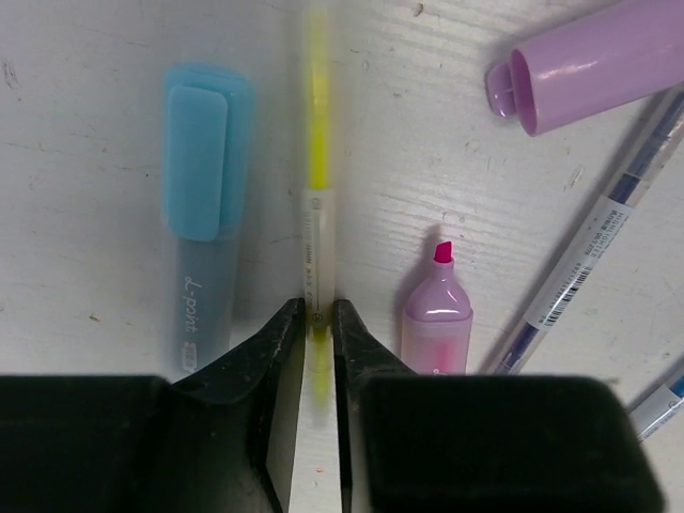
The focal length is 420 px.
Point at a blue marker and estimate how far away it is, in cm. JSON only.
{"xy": [207, 100], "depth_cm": 10.4}
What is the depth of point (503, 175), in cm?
12.9
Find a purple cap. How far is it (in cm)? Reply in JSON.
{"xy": [616, 56], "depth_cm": 9.9}
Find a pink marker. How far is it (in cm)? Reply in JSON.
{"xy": [438, 312], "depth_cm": 13.8}
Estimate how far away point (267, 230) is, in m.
0.137
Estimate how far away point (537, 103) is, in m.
0.103
